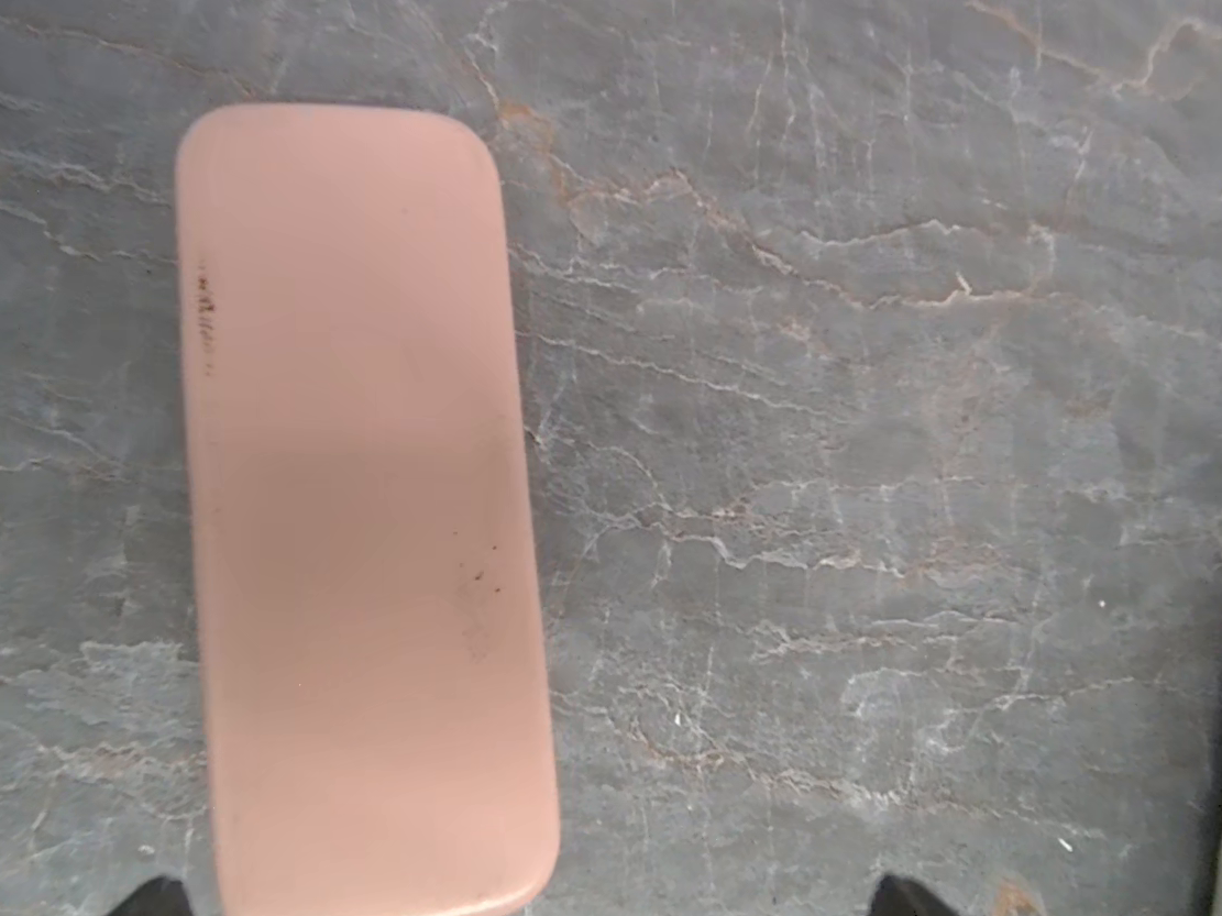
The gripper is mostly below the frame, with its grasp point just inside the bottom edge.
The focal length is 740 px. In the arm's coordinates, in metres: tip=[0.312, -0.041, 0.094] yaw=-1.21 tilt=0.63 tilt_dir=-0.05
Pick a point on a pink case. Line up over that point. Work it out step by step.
Pink case: at (369, 592)
Going straight down, the gripper lands at: (454, 782)
Gap right in the image ≈ -0.018 m
Gap up in the image ≈ 0.035 m
Image right, in the arm's axes = (cos(yaw), sin(yaw)) = (cos(-1.21), sin(-1.21)) = (0.353, -0.936)
Image up, in the arm's axes = (-sin(yaw), cos(yaw)) = (0.936, 0.353)
Move = gap right × image right + gap up × image up = -0.018 × (0.353, -0.936) + 0.035 × (0.936, 0.353) = (0.026, 0.029) m
Target = tip + move = (0.312, -0.041) + (0.026, 0.029) = (0.338, -0.012) m
Length of the move = √(0.026² + 0.029²) = 0.039 m
Lined up before moving (within 0.02 m)? 0.039 ≥ 0.02, so no
